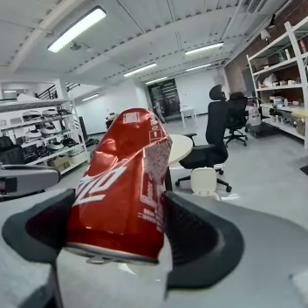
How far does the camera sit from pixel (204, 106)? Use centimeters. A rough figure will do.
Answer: It's about 531 centimeters away.
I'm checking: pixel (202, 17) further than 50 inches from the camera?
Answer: Yep
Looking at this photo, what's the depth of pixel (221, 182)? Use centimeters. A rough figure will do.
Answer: It's about 148 centimeters away.
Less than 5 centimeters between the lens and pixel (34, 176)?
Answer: Nope
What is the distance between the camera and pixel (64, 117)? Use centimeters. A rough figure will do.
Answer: Approximately 242 centimeters.
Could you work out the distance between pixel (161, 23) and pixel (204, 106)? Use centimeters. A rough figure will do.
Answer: Around 391 centimeters, point to point.
